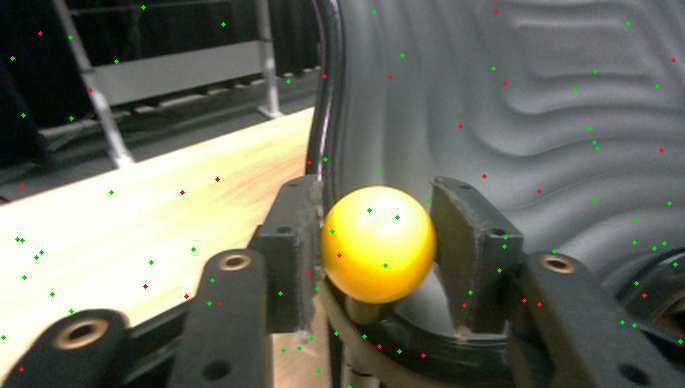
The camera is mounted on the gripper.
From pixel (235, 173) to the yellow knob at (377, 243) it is 307 mm.
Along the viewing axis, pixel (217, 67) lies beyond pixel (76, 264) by 1373 mm.
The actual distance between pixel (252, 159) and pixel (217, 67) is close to 1450 mm.
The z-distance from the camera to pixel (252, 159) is 390 mm.
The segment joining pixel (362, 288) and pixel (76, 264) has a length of 275 mm.
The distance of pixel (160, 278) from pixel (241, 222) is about 77 mm.
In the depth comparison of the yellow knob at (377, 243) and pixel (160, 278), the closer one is the yellow knob at (377, 243).
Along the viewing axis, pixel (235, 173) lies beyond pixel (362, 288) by 280 mm.
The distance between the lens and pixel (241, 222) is 305 mm.
